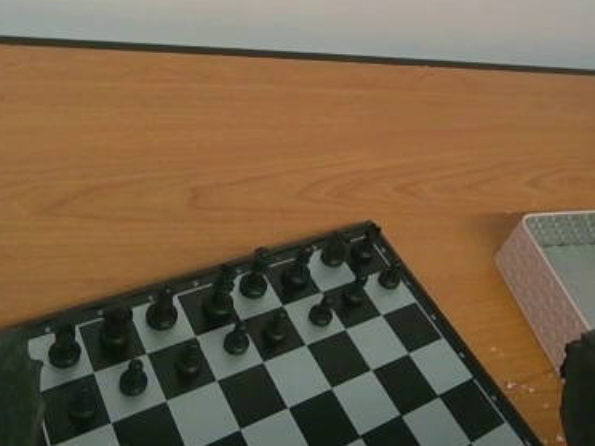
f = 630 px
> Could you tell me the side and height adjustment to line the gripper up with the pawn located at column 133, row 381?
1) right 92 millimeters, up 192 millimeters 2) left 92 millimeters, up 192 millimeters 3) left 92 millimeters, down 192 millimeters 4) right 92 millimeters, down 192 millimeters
3) left 92 millimeters, down 192 millimeters
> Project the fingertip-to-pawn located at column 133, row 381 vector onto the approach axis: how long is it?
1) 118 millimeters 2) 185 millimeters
2) 185 millimeters
